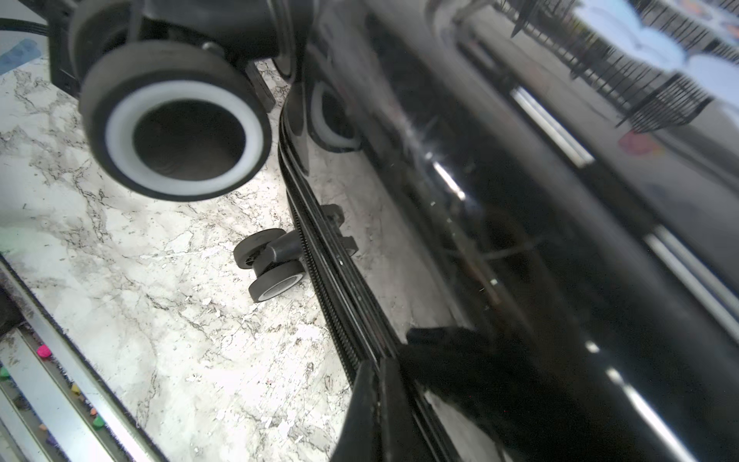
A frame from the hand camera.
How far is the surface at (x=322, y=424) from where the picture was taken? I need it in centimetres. 24.0
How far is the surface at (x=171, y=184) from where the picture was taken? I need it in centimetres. 10.4
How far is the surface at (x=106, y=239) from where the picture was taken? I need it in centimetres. 29.3
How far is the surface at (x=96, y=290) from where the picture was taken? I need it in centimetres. 27.2
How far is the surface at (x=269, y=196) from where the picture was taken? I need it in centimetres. 32.9
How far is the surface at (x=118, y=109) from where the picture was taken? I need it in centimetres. 8.3
